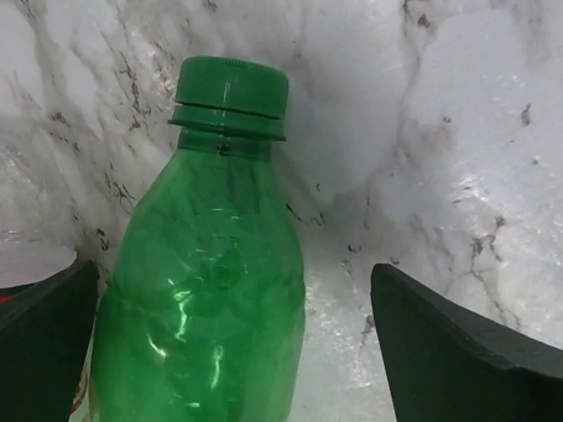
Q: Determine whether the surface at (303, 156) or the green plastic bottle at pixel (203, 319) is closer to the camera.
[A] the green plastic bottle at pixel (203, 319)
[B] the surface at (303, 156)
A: [A] the green plastic bottle at pixel (203, 319)
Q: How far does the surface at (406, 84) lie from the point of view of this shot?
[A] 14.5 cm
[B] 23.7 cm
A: [A] 14.5 cm
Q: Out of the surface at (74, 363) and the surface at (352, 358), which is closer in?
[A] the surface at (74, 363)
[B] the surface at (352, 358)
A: [A] the surface at (74, 363)
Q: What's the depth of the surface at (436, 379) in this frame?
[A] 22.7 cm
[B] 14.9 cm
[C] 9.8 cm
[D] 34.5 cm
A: [C] 9.8 cm
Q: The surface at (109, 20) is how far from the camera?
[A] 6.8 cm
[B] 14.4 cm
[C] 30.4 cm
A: [B] 14.4 cm
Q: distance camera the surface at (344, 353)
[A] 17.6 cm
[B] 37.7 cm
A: [A] 17.6 cm
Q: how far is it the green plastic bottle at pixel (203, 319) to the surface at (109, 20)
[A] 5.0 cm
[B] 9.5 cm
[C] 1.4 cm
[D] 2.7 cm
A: [B] 9.5 cm
